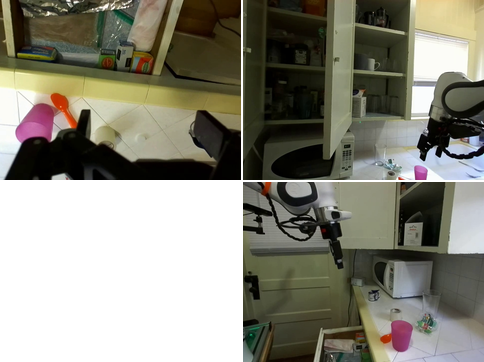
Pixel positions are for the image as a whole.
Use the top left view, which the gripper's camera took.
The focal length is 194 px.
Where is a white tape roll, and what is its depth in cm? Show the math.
Pixel: (105, 135)
Edge pixels: (95, 131), (115, 138)
Span in the image = √((115 − 95)² + (138 − 131)²) = 21 px
True span ≈ 5.8 cm
Distance from the camera = focal length × true span / span in the image = 194 × 5.8 / 21 = 53.6 cm
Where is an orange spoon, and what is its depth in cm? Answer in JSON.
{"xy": [64, 108], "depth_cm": 47.1}
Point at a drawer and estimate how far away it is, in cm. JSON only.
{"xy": [8, 28], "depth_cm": 49.5}
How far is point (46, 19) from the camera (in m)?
0.556
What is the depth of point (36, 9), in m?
0.525
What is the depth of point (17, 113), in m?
0.490
